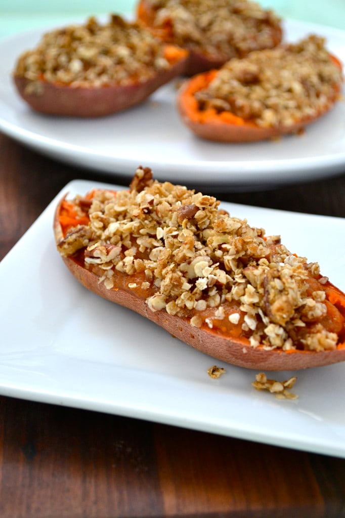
Give me the longest visible dimension of the twice baked sweet potato half at (95, 68). Reply in plain English.
It measures roughly 11.4 cm.

In the real world, how wide is the oat streusel topping at (200, 264)? Reply in plain English.
Approximately 5.0 cm.

Compared to 5 cm, is the twice baked sweet potato half at (95, 68) wider?
Yes

Identify whichever of the loose oat crumb at (275, 386) and the twice baked sweet potato half at (95, 68) lies farther from the camera. Reply in plain English.
The twice baked sweet potato half is the more distant one.

What's your best estimate of how long the oat streusel topping at (200, 264) is? Reply in plain English.
About 13.2 cm.

What would a ruler say the loose oat crumb at (275, 386) is, lengthwise? Reply in plain English.
2.0 cm, roughly.

